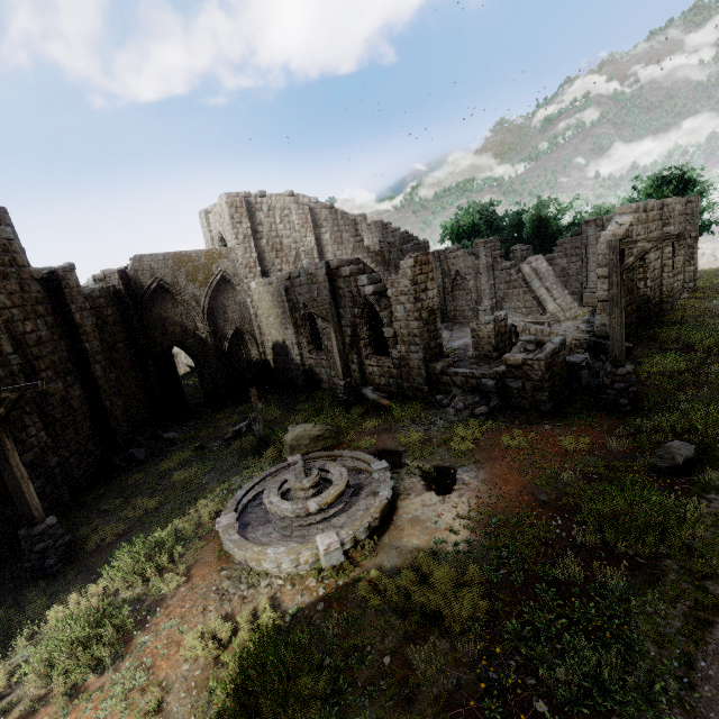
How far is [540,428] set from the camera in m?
10.2

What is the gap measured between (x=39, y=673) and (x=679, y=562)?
10.2 meters

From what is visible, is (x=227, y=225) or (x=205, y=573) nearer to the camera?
(x=205, y=573)

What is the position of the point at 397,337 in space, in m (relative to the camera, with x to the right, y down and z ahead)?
(1.57, -0.91, 14.98)

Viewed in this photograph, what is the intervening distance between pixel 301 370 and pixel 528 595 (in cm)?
1806

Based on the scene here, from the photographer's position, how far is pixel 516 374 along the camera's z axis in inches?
446

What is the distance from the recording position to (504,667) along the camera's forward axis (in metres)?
4.69

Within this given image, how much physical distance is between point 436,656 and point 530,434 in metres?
6.36

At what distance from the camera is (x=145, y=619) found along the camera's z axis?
6703 millimetres

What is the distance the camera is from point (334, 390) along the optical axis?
784 inches

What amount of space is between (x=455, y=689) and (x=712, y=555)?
4.43m

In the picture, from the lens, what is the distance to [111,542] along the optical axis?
31.6ft

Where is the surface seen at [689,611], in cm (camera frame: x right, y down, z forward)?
(441, 337, 481)

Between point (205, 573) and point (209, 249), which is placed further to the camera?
point (209, 249)

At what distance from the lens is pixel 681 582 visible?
206 inches

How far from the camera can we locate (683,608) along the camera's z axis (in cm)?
487

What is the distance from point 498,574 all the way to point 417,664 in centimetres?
196

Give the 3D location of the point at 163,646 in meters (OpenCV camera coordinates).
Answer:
(-3.27, 4.79, 6.00)

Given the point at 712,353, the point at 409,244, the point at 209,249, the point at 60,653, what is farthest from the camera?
the point at 409,244

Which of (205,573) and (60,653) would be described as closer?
(60,653)

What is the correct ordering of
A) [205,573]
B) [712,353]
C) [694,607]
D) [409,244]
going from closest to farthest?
1. [694,607]
2. [205,573]
3. [712,353]
4. [409,244]

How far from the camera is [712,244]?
52.0 metres

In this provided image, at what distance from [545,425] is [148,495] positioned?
12.8m
